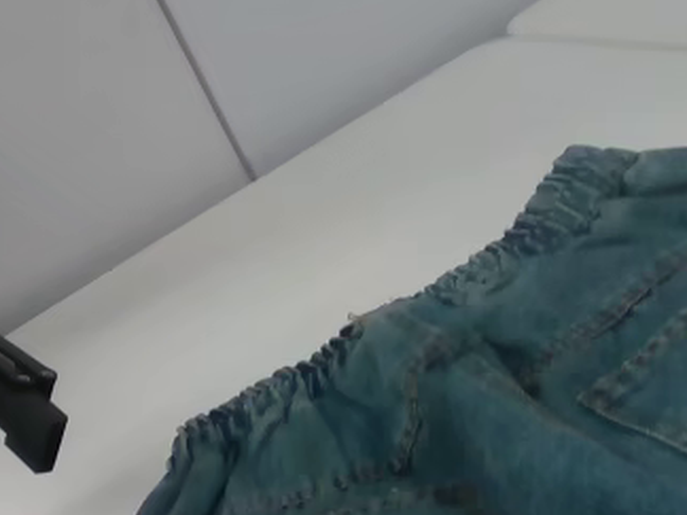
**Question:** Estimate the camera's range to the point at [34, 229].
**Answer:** 0.850 metres

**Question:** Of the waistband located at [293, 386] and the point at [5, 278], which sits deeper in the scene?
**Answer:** the point at [5, 278]

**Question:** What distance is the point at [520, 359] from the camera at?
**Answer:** 0.515 metres

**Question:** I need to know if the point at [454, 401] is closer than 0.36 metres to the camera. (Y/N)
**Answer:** N

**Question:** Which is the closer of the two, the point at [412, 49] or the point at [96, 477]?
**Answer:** the point at [96, 477]

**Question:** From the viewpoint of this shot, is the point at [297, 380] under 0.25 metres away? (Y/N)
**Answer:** N

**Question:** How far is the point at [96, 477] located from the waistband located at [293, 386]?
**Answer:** 0.125 metres

